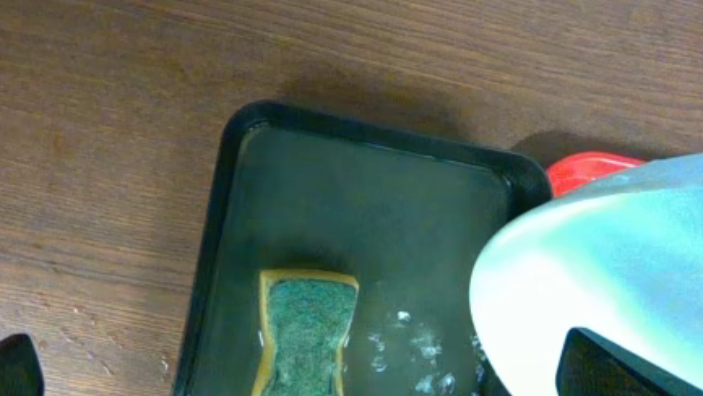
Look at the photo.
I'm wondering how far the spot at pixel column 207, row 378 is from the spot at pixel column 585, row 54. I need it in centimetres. 32.0 centimetres.
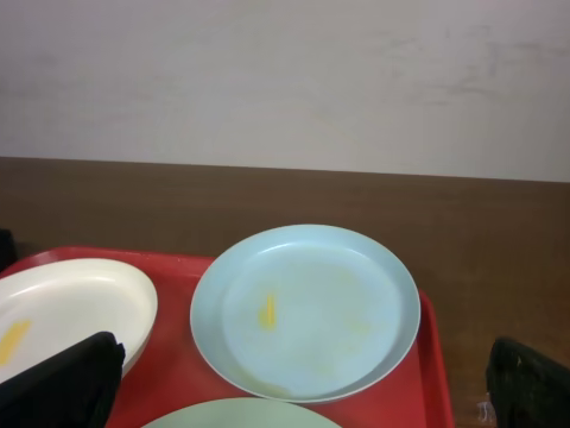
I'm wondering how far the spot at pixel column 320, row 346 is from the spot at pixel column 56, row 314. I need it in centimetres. 23.7 centimetres.
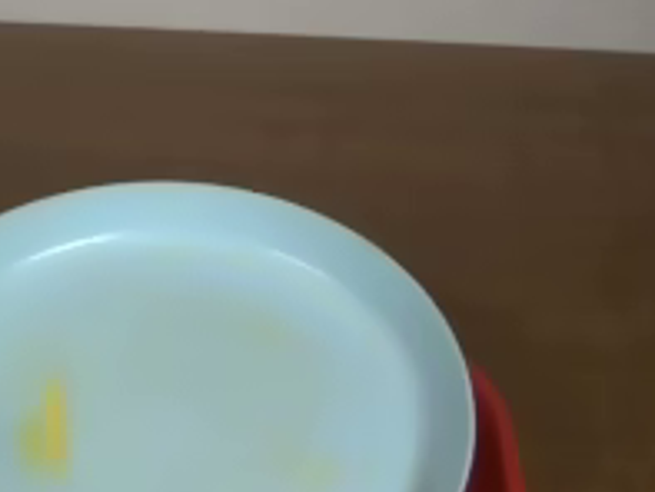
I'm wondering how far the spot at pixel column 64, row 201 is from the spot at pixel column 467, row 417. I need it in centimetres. 15.6 centimetres.
